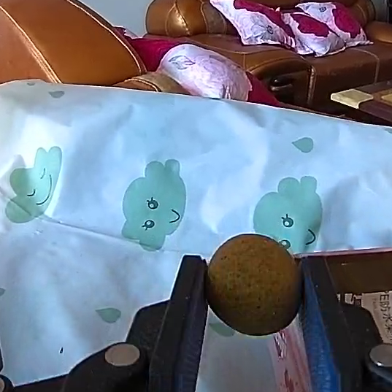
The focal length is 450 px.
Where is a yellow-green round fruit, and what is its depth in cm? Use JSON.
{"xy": [253, 283], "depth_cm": 10.7}
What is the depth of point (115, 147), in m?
0.317
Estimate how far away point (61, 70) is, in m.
1.056
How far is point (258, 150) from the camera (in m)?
0.305
